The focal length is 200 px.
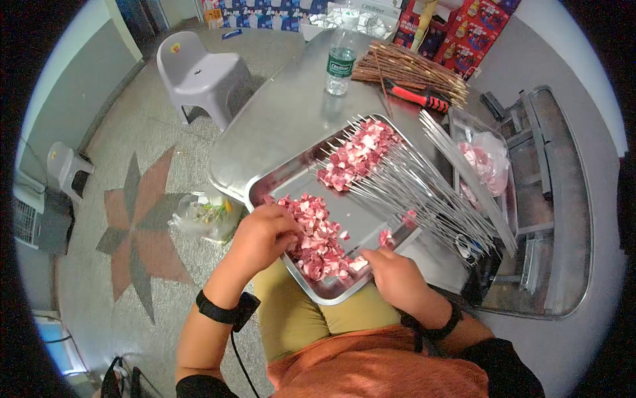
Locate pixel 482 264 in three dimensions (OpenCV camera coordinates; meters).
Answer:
(0.388, 0.149, 0.368)

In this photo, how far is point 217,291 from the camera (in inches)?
8.84

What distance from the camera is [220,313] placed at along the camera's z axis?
221mm

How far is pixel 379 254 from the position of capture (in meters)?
0.280

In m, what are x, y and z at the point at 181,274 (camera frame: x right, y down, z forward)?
(-0.711, 0.354, 0.791)

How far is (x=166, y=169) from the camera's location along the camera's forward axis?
919 millimetres

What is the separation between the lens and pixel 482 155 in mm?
368

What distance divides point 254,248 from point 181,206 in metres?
0.713

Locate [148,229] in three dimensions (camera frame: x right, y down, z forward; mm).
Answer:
(-954, 141, 795)

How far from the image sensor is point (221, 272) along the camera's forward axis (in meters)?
0.235

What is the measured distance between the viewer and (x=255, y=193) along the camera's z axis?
39.7cm

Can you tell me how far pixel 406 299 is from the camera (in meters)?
0.244

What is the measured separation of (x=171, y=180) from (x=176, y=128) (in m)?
0.372

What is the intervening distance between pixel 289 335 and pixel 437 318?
32.5 centimetres

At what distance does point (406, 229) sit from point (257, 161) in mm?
346

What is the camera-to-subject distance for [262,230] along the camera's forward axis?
0.255 metres
